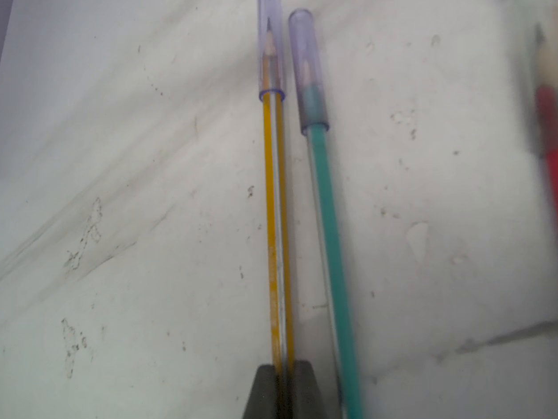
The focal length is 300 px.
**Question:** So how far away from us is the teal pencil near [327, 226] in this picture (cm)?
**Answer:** 10.1 centimeters

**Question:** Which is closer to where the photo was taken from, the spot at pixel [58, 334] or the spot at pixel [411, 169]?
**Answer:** the spot at pixel [411, 169]

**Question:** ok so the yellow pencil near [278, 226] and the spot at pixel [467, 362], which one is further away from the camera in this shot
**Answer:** the yellow pencil near [278, 226]

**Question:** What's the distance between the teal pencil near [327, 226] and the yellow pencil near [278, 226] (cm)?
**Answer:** 2.0 centimeters

